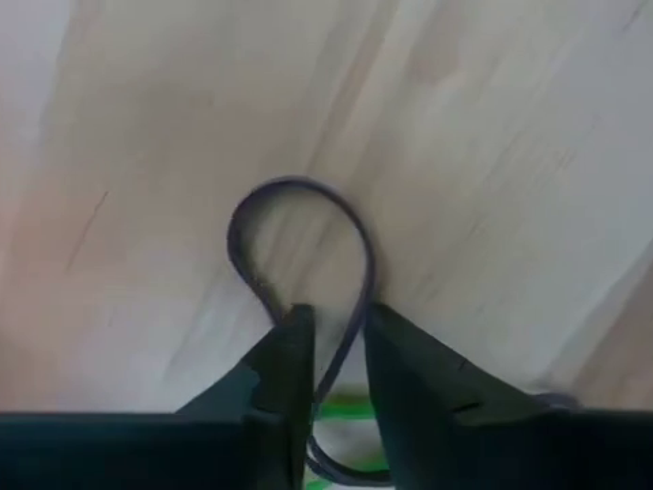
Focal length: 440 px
- Give the depth of the spot at pixel x=641, y=222 relative to the camera. No need to be exact.
- 4 inches
- Tell me the distance between the camera and the spot at pixel x=230, y=215.
A. 40 inches
B. 8 inches
C. 18 inches
D. 4 inches
- D
- I'd like the distance from the camera to the spot at pixel x=622, y=353.
A. 2 inches
B. 4 inches
- B
- How far back from the lens is the spot at pixel x=150, y=319?
A. 4 inches
B. 10 inches
C. 6 inches
D. 14 inches
- A
- The spot at pixel x=230, y=215 to the spot at pixel x=641, y=222, how far?
A. 6 inches
B. 4 inches
- B
- What's farther from the viewpoint: the spot at pixel x=304, y=106 or the spot at pixel x=168, y=404?
A. the spot at pixel x=168, y=404
B. the spot at pixel x=304, y=106
- A
- the spot at pixel x=178, y=140 further than 7 inches from cam
A. Yes
B. No
- B
